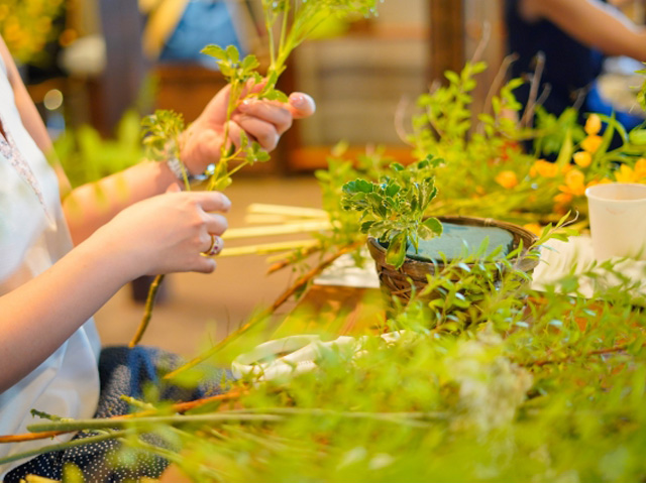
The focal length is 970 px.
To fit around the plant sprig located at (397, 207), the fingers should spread 10.2 cm.
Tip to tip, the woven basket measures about 15.9 cm.
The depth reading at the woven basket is 93.4 cm.
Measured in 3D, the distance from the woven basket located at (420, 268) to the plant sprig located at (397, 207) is 6.3 cm.
